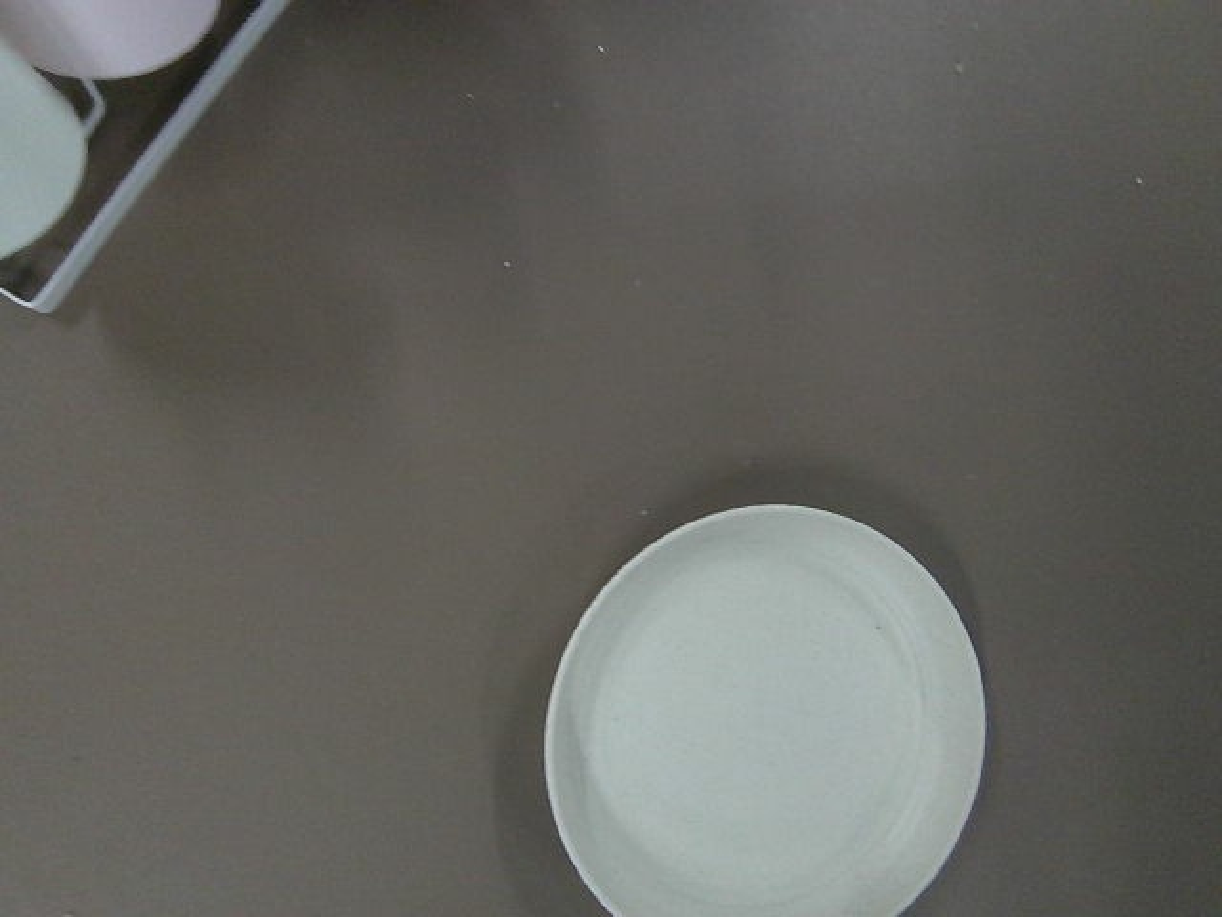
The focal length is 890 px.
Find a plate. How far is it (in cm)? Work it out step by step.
Pixel: (766, 736)
Endpoints: (548, 711), (984, 711)
Size in pixels = 984 − 548 = 436 px
Physical size ≈ 20.0 cm
Depth = focal length × physical size / size in pixels = 890 × 20.0 / 436 = 40.8 cm
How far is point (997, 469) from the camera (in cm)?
43.6
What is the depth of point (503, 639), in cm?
38.8
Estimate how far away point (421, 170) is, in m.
0.387
